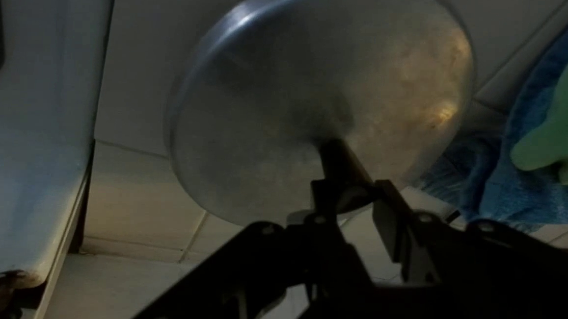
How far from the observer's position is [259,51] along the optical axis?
0.14 m

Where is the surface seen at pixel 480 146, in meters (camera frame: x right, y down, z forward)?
(0.119, -0.008, 0.218)

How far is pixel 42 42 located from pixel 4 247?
11.2 cm

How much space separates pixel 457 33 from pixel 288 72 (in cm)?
7.5

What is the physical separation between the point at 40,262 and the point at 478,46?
0.847 ft

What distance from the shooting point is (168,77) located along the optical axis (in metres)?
0.19

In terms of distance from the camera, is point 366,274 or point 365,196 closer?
point 366,274

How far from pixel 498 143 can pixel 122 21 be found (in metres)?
0.22

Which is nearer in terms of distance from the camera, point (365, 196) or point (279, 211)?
point (365, 196)

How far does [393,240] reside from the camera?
0.14m

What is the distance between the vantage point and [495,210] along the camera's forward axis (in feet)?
0.71

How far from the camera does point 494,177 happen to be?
0.696 ft

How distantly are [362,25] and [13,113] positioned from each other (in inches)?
8.01

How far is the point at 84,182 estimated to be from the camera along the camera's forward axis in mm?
237

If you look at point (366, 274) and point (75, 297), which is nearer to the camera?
point (366, 274)

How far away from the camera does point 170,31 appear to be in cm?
17.4

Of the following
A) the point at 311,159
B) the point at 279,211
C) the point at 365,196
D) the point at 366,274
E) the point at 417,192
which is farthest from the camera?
the point at 417,192

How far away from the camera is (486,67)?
0.645 ft

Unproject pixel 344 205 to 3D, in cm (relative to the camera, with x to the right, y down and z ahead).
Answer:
(2.6, 2.0, 15.3)

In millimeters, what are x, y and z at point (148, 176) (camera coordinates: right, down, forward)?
(-92, 11, 244)

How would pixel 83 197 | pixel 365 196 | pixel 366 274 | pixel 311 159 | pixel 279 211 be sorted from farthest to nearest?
pixel 83 197
pixel 279 211
pixel 311 159
pixel 365 196
pixel 366 274

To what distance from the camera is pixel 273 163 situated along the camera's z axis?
0.18m

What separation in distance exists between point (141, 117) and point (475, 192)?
0.673ft
